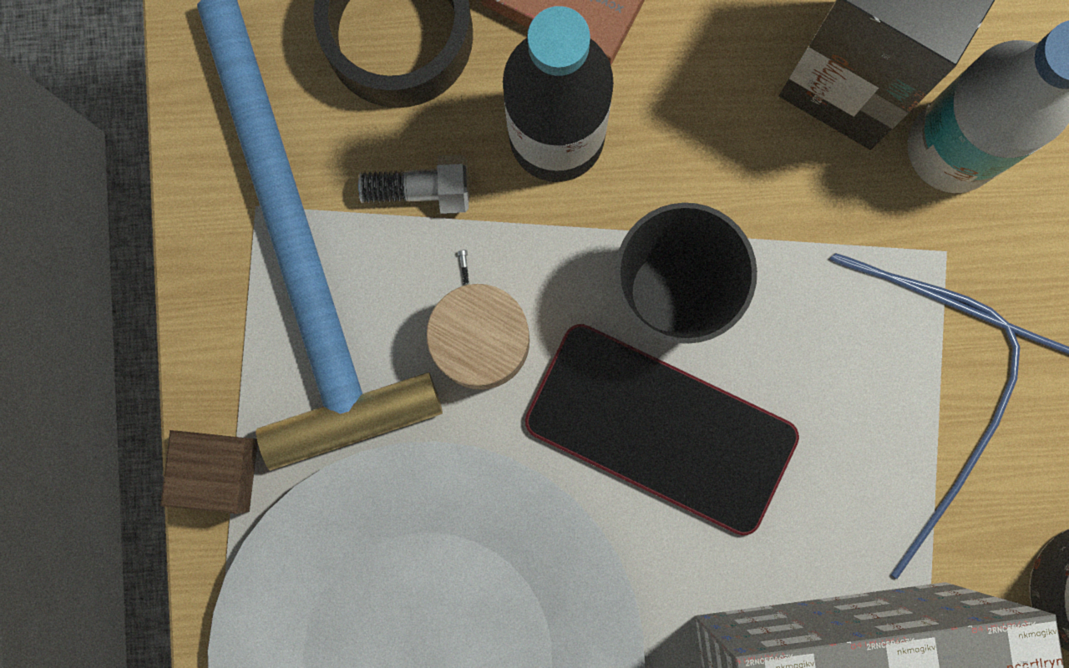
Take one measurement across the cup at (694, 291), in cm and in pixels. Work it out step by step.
True span ≈ 7.9 cm
Opposite edges: (654, 209), (717, 336)
Span in pixels = sqrt((717 - 654)^2 + (336 - 209)^2) = 142 px
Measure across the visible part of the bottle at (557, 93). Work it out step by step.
True span ≈ 5.7 cm
Opposite edges: (504, 93), (611, 93)
Span in pixels = 611 - 504 = 107 px
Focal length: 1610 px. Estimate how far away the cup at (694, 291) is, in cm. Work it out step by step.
Distance = focal length * true span / span in pixels = 1610 * 7.9 / 142 = 89.6 cm
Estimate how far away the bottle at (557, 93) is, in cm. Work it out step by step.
Distance = focal length * true span / span in pixels = 1610 * 5.7 / 107 = 85.8 cm
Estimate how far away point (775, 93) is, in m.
1.01
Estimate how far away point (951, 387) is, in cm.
99.1
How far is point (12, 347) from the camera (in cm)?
145.2
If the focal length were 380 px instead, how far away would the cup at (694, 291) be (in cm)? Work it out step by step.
Distance = focal length * true span / span in pixels = 380 * 7.9 / 142 = 21.1 cm
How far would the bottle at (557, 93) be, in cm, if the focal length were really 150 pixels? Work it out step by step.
Distance = focal length * true span / span in pixels = 150 * 5.7 / 107 = 8.0 cm
